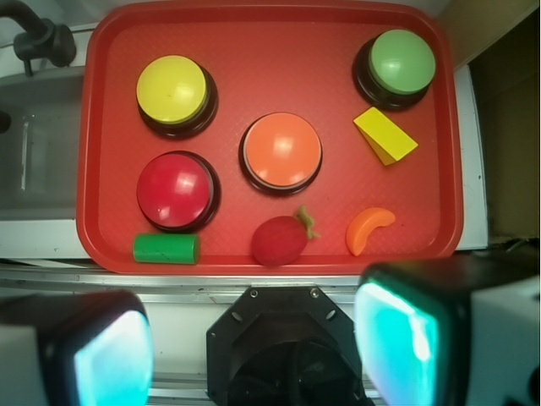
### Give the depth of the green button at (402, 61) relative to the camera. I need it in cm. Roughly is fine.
Close to 27 cm.

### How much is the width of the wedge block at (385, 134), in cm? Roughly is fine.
I'd estimate 3 cm.

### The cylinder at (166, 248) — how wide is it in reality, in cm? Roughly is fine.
I'd say 3 cm.

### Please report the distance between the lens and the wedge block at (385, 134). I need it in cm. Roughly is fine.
Maybe 28 cm.

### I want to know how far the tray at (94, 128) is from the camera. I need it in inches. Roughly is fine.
Somewhere near 11 in.

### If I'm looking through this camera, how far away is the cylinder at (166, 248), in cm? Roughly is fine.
26 cm or so.

